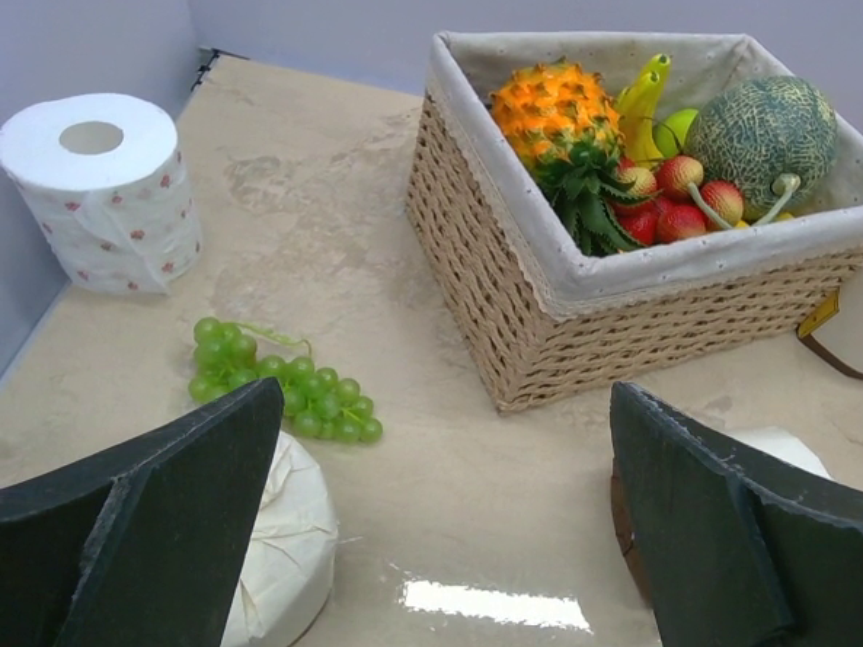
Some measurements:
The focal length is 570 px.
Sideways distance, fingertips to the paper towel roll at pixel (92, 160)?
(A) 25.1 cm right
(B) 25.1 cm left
B
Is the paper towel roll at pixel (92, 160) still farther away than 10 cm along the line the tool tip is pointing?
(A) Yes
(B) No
A
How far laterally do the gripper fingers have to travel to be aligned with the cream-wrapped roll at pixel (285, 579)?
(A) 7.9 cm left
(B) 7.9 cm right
A
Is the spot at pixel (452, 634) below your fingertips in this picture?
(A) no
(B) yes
B
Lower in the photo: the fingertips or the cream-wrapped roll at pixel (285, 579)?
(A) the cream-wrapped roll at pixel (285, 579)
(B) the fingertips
A
